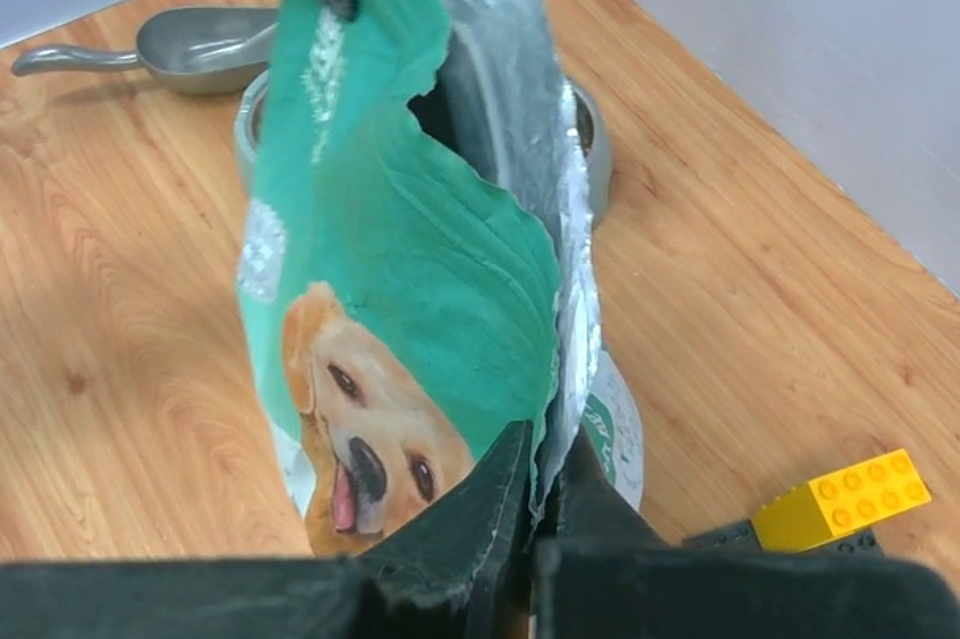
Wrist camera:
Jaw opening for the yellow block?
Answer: Best guess: 1.3 inches.
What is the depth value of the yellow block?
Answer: The camera is 14.4 inches from the yellow block.
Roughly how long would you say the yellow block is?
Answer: I make the yellow block about 4.2 inches.
